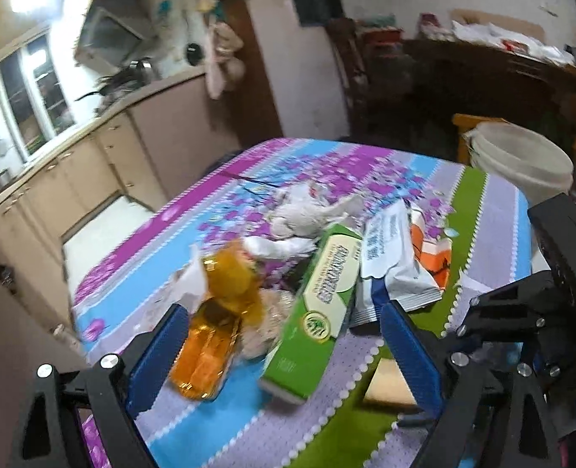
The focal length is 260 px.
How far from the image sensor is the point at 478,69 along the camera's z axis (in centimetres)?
66.5

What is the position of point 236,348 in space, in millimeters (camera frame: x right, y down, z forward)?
(-45, 101, 210)

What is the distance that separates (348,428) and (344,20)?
2.028 m

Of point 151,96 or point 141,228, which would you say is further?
point 151,96

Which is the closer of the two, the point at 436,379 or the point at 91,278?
the point at 436,379

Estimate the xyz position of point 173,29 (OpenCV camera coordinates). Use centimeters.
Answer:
(-70.5, -127.4, 111.8)

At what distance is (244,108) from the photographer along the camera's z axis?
122.6 cm

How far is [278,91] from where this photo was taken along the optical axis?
113.3 cm

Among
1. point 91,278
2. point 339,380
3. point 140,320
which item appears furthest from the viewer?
point 91,278

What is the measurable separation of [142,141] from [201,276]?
1.108 meters

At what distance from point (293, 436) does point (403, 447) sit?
0.273 ft

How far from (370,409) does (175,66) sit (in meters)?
1.893

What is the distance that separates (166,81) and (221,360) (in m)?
1.220

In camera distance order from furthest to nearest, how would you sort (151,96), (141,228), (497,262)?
1. (151,96)
2. (141,228)
3. (497,262)

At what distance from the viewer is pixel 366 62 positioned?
155.5 cm

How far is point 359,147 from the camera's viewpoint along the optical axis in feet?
1.626

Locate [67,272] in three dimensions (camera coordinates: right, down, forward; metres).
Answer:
(-1.666, 0.285, 1.422)

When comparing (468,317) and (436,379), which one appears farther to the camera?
(468,317)

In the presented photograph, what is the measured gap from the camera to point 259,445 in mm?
148

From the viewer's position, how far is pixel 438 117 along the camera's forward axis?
1.465 metres

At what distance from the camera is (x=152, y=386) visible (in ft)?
0.232

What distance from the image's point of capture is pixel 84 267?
4.653 ft

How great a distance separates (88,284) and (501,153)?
75.9 cm
